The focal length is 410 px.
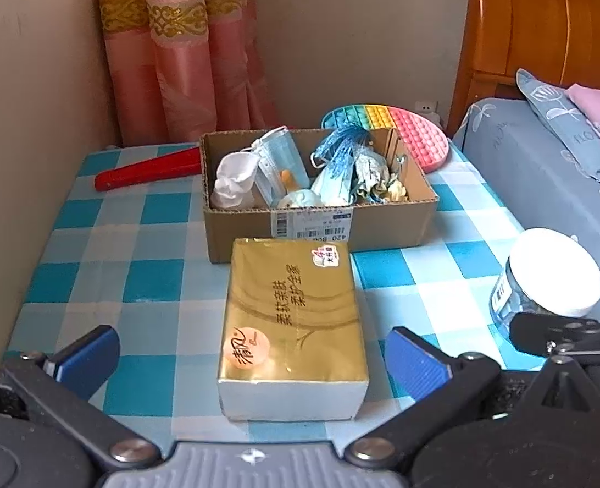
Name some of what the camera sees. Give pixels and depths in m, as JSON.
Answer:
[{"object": "curtain", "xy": [175, 0], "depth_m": 0.472}]

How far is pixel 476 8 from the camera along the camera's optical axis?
37.70 inches

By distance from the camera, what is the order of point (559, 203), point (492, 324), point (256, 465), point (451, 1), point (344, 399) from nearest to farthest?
point (256, 465) → point (344, 399) → point (492, 324) → point (559, 203) → point (451, 1)

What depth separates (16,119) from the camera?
32.9 cm

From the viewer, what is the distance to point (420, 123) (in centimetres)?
63.3

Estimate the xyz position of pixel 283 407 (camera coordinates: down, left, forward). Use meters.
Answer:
(0.110, 0.009, 0.260)

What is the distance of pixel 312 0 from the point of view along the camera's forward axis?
1.033 m

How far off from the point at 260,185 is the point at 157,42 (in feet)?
1.021

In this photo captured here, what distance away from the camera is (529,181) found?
34.45 inches

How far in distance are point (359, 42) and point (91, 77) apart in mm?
857

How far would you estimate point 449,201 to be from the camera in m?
0.497

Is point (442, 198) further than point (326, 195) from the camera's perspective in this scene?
Yes

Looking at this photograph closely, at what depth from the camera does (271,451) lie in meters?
0.061

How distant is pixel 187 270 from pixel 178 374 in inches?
4.57

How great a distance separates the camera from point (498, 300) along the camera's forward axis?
348mm

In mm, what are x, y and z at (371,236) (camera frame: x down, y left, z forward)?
(-7, -70, 402)

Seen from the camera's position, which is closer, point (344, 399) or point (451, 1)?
point (344, 399)

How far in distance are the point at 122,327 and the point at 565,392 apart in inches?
13.15
